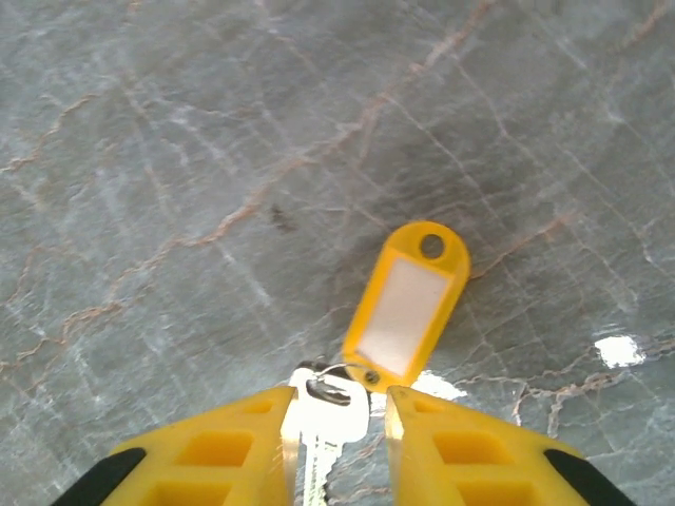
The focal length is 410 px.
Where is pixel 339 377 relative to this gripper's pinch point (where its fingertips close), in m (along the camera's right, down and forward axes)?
(-0.001, 0.001, 0.023)

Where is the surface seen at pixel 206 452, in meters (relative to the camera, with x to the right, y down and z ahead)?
(-0.024, 0.036, 0.072)

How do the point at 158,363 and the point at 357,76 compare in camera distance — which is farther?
the point at 158,363

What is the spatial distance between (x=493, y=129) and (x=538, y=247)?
0.030m

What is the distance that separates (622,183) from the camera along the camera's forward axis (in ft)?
0.297

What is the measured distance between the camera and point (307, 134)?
10.7cm

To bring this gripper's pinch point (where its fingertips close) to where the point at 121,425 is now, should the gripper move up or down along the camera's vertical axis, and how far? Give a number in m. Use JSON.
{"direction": "down", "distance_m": 0.027}

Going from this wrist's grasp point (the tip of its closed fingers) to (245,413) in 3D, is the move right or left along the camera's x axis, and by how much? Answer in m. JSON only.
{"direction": "left", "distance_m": 0.018}

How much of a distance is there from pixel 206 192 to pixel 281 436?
0.240 feet

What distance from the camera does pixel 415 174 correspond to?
0.333 feet

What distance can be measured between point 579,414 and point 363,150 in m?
0.086

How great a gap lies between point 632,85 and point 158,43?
0.384 ft

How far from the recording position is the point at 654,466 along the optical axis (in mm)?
100

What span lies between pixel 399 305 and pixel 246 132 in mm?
61

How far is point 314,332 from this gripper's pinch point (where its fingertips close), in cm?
2.8

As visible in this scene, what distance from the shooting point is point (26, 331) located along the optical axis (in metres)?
0.147

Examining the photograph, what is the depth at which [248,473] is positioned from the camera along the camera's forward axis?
5.8 centimetres

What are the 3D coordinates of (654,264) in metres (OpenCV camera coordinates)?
(0.070, 0.003, 0.092)

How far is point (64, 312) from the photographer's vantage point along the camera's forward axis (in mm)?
141

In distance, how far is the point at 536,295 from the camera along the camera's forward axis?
0.100 meters

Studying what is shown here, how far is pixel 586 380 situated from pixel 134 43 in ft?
0.490

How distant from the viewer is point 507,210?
98mm

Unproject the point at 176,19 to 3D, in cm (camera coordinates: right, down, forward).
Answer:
(-4.4, -6.2, 11.0)

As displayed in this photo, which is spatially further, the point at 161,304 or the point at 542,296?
the point at 161,304

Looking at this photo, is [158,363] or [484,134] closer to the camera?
[484,134]
